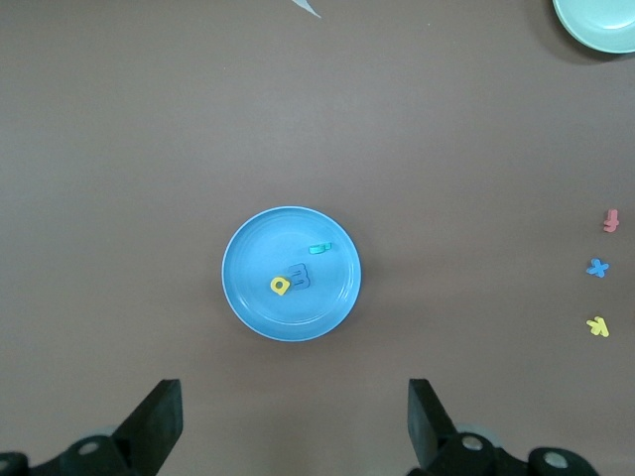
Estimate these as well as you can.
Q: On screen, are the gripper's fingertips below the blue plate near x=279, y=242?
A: yes
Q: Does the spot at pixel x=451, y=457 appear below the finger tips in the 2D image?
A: yes
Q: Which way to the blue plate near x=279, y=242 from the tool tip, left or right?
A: left
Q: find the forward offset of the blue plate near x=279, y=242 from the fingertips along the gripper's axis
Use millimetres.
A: 397
